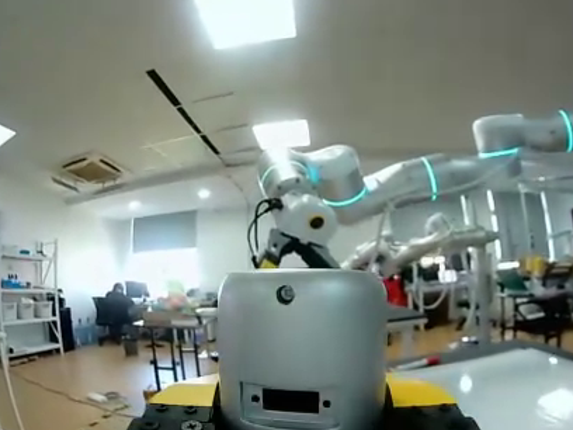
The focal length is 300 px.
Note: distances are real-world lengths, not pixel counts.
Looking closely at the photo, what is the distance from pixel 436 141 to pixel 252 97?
2383 mm

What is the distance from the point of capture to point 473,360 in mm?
493

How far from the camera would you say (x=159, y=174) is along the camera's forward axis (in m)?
4.09

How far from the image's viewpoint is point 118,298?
4.46 meters

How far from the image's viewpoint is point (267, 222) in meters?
5.15

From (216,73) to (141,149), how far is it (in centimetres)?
161.0

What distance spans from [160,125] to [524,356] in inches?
130.38

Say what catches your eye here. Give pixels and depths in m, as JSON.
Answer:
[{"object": "probe", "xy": [302, 380], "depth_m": 0.072}]

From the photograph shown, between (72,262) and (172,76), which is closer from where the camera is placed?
(172,76)

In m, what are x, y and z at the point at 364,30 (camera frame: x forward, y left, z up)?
(1.823, -0.531, 1.373)

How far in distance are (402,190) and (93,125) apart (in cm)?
315.0

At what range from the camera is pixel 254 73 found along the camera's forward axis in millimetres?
2301

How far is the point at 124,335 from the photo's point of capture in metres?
4.28

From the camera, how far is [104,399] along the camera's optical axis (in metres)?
1.87

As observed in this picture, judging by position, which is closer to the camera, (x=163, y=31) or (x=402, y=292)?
(x=163, y=31)

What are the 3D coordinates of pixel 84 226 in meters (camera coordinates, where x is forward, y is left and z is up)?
(4.456, 3.623, -0.098)

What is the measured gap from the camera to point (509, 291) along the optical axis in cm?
190.4

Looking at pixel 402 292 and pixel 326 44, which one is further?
pixel 402 292
